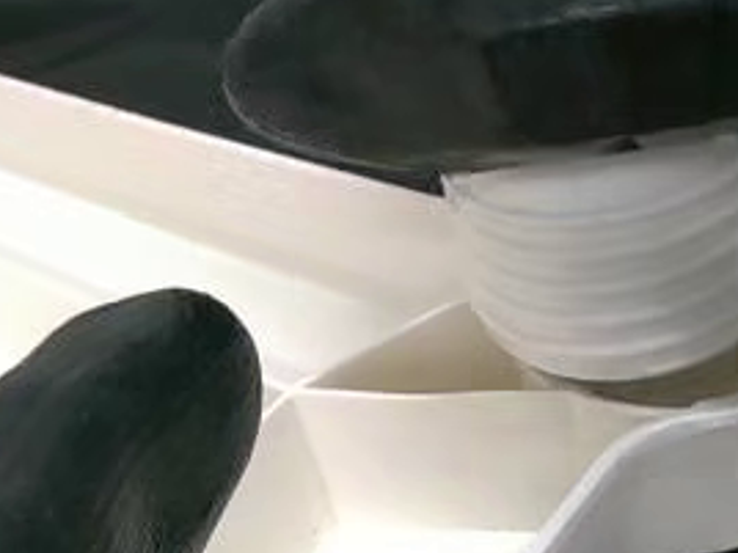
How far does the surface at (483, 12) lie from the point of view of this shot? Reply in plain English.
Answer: It's 11.1 centimeters away.
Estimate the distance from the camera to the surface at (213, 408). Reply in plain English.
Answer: Depth: 9.0 centimeters.
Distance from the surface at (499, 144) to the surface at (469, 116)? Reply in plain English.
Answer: 0.5 centimeters or so.
